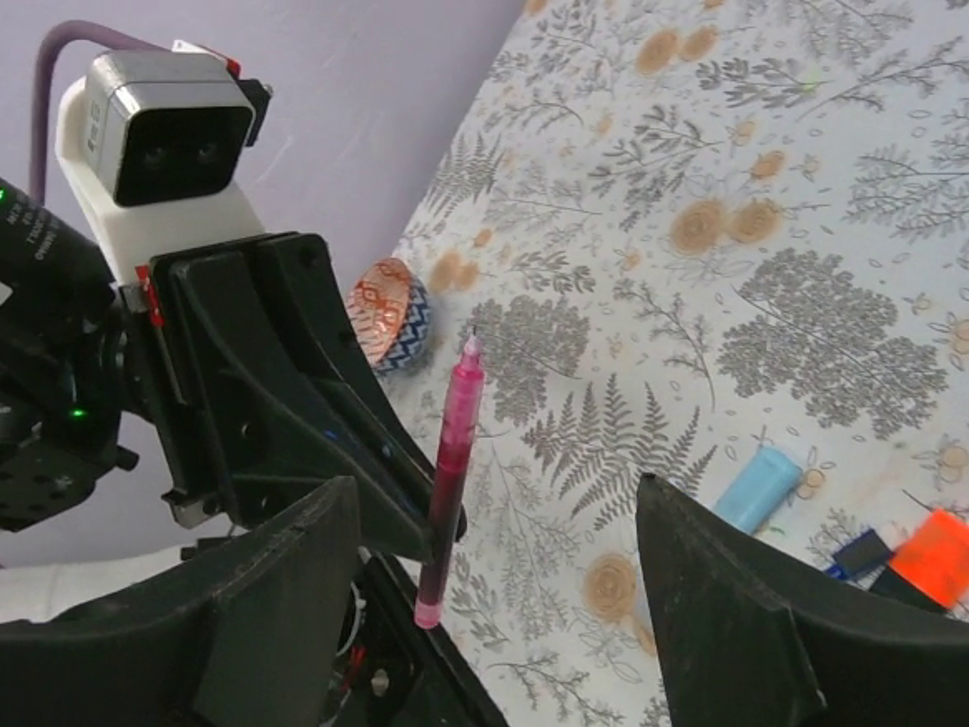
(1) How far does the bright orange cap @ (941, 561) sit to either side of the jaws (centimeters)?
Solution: right: 17.9 cm
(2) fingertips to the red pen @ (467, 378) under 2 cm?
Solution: no
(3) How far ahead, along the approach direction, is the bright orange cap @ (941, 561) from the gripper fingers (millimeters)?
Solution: 40 mm
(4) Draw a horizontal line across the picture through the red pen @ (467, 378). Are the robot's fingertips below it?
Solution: yes
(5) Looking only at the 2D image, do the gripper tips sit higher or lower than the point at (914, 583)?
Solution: higher
